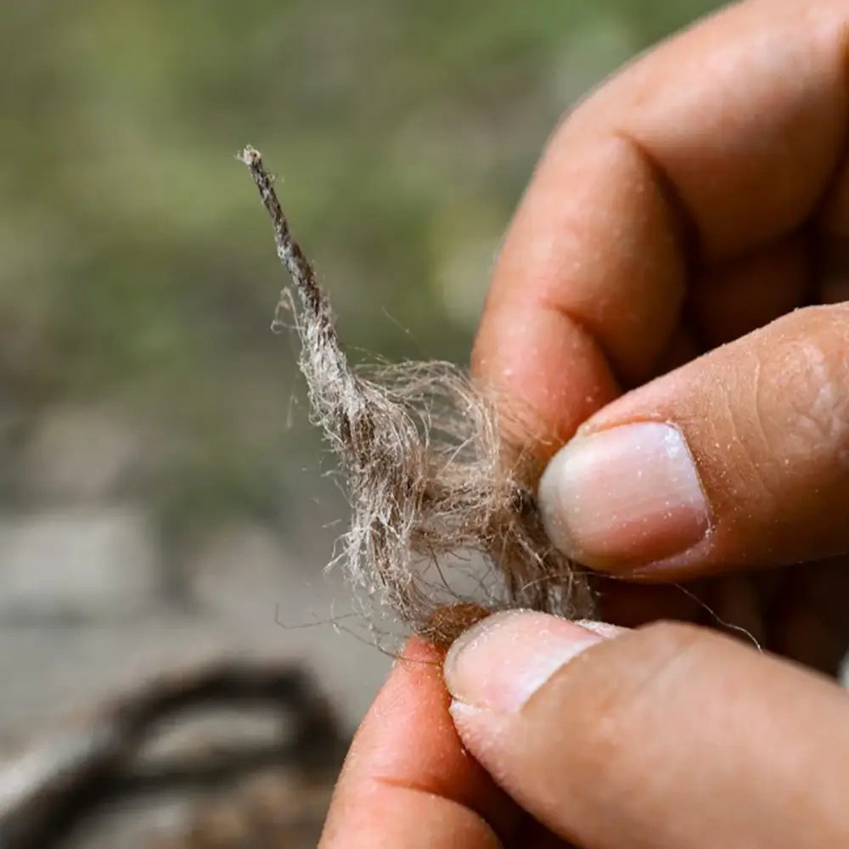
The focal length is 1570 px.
In this image, the depth of pixel (340, 706) is roughly 0.181 m.
In camera coordinates, the clump of fiber has a depth of 0.137 m.
In camera coordinates, pixel (781, 440) has a depth of 0.127 m.
